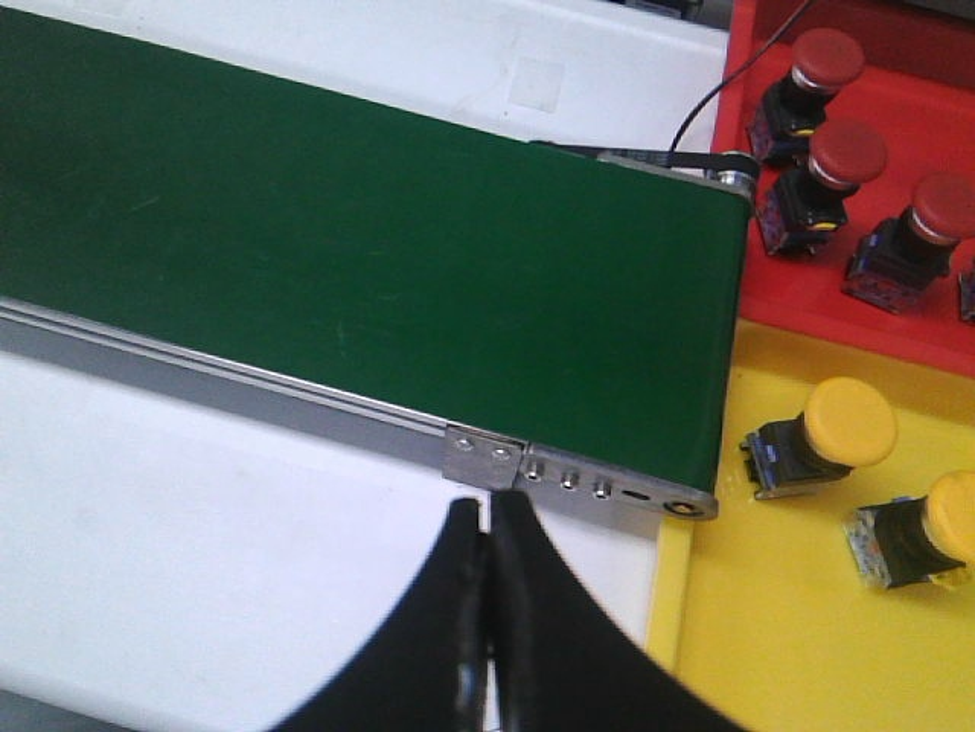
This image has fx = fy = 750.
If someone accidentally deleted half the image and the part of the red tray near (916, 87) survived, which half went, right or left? left
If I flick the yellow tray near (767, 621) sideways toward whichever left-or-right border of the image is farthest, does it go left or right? left
